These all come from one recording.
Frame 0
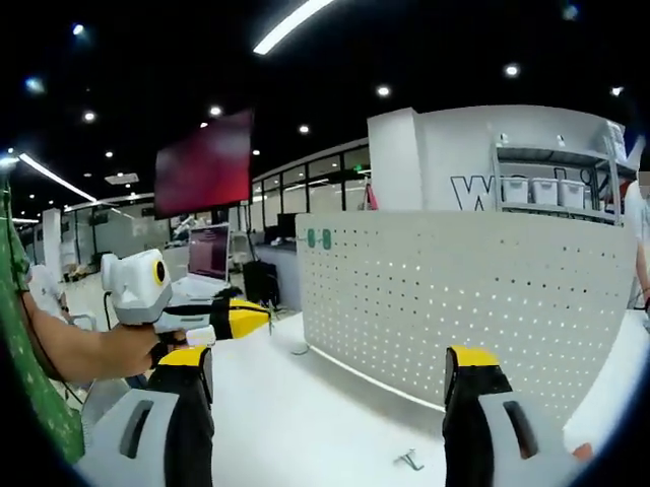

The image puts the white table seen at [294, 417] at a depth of 31.7 centimetres.
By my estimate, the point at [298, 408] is 34.3 centimetres from the camera.
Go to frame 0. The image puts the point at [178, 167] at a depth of 69.4 centimetres.
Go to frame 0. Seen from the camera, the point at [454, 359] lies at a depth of 8.0 centimetres.
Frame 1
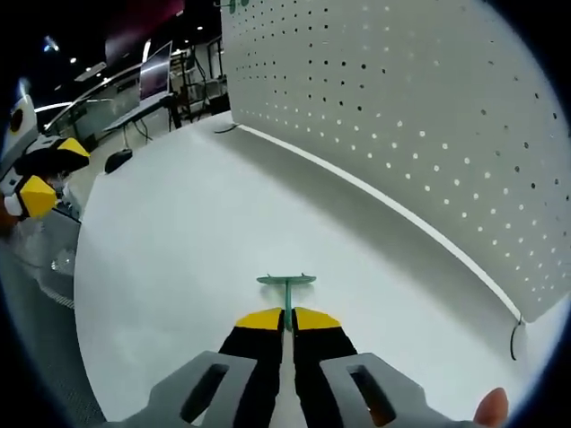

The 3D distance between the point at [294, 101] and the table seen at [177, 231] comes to 23.7 centimetres.
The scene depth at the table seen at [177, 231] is 18.9 centimetres.
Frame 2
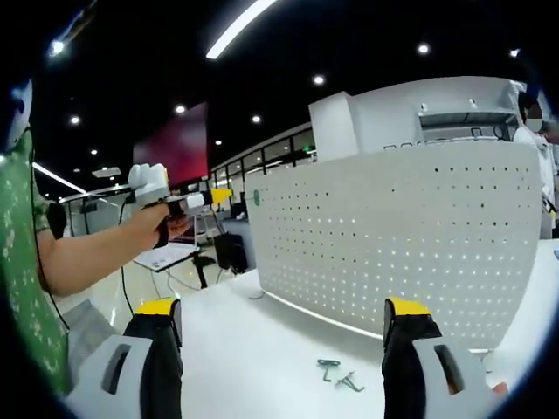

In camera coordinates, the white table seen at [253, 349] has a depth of 32.1 centimetres.
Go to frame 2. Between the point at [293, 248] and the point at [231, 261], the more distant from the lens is the point at [231, 261].
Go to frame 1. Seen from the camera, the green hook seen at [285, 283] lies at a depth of 13.7 centimetres.
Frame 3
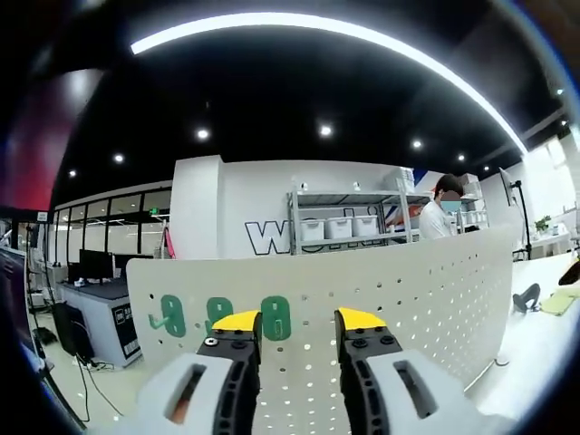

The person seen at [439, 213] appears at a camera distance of 109.5 centimetres.
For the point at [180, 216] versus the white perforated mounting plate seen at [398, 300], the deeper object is the point at [180, 216].
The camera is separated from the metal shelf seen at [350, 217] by 218.0 centimetres.
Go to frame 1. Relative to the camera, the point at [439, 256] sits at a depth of 15.2 centimetres.
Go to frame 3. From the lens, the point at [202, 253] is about 218.9 centimetres away.
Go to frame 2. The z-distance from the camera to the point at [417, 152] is 20.9 centimetres.
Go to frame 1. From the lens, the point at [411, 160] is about 15.9 centimetres away.
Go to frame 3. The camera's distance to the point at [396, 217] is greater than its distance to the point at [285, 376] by 273.1 centimetres.
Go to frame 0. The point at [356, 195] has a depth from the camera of 392.1 centimetres.
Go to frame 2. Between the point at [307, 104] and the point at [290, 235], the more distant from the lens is the point at [307, 104].
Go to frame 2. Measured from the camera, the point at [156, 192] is 25.3 centimetres away.
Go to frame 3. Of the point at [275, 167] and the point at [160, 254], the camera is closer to the point at [160, 254].
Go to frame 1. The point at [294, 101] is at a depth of 24.6 centimetres.
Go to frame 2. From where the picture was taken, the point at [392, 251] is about 26.5 centimetres away.
